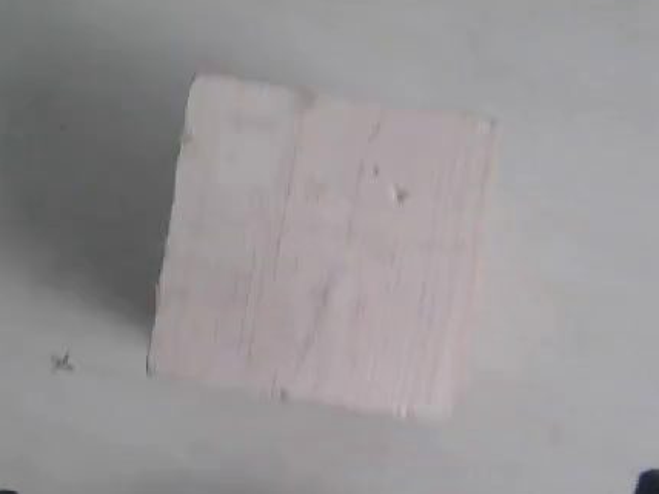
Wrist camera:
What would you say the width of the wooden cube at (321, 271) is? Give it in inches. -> Roughly 3.0 in
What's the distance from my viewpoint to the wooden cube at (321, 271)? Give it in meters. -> Roughly 0.184 m
